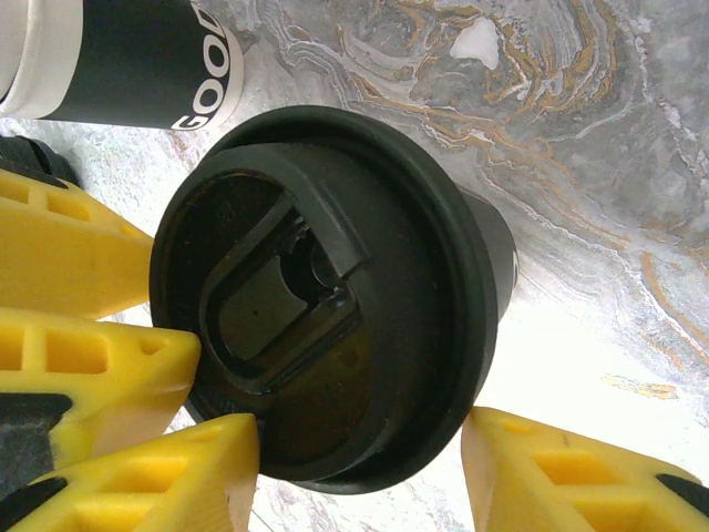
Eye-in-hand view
What's the distance between the gripper's fingertips and the lid at (320, 299) in inches? Just the number.
1.2
left or right of the gripper, the black-and-white lettered container at (122, 54)?
left
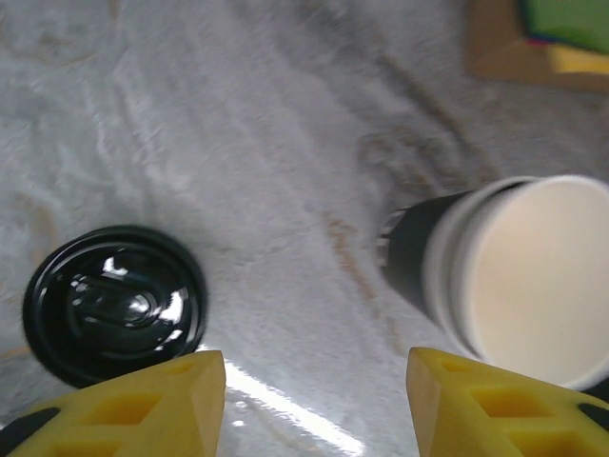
What's the distance between the gripper's fingertips and the lidless dark cup at (514, 276) in inches? Just the number.
4.1
left or right of the gripper, the loose lid at (114, 290)?
left
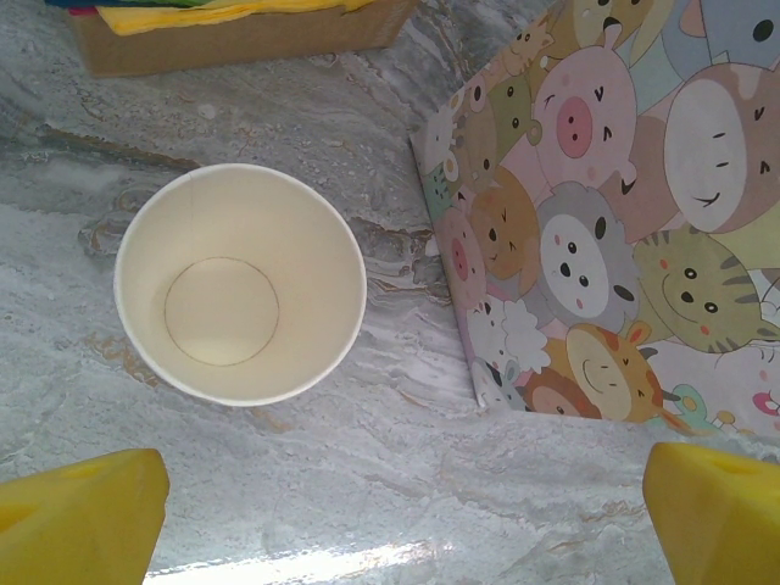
What's the distance between the gripper's fingertips and the cartoon bag at (609, 243) in inches? Just the number.
6.1
left or right of the gripper, the lidless cup at (239, 301)?
left
